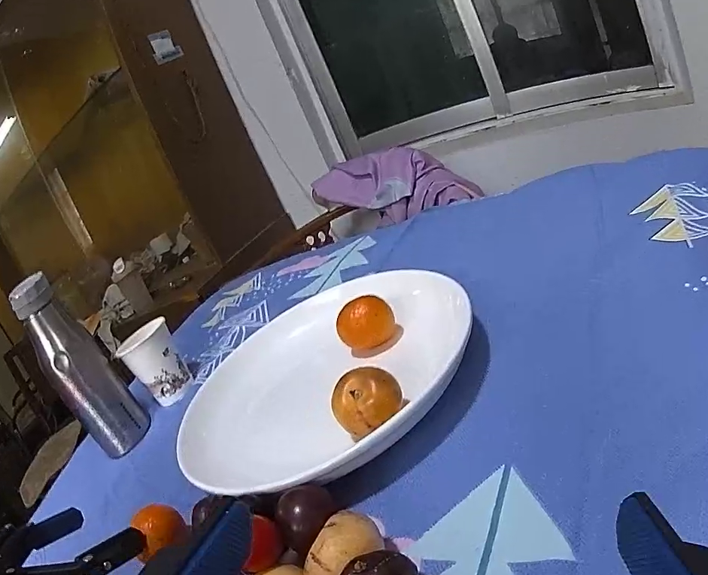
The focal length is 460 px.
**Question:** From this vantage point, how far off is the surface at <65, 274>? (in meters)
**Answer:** about 1.809 m

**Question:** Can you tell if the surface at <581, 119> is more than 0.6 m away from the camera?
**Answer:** yep

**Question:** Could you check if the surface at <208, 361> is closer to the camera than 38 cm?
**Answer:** nope

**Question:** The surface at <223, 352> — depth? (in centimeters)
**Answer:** about 55.7 cm

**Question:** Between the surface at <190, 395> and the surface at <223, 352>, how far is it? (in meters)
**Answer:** about 0.076 m

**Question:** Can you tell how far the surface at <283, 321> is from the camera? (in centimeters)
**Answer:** about 46.7 cm

